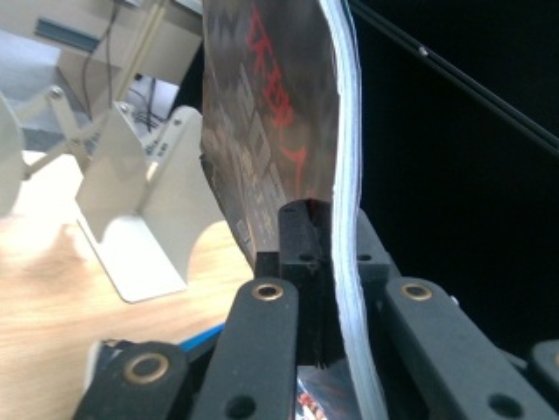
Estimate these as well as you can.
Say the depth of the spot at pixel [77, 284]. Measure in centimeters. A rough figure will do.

38 centimetres.

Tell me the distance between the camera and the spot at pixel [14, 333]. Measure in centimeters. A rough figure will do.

31 centimetres.

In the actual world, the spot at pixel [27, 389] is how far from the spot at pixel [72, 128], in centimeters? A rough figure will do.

24 centimetres.

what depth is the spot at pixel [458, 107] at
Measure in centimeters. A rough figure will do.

117 centimetres.

